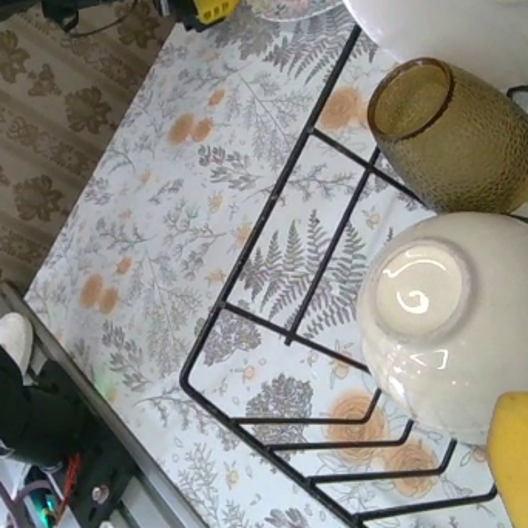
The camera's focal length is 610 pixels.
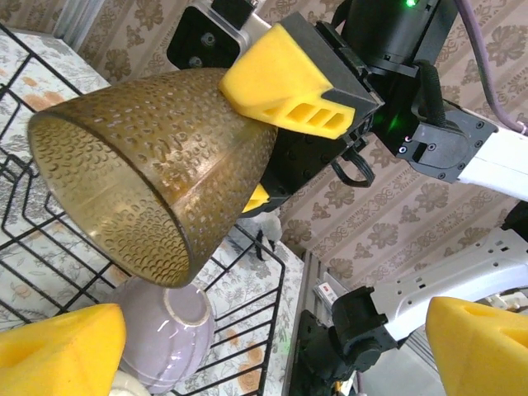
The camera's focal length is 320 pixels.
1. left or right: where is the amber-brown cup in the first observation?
Right.
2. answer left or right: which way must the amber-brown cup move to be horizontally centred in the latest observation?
Right.
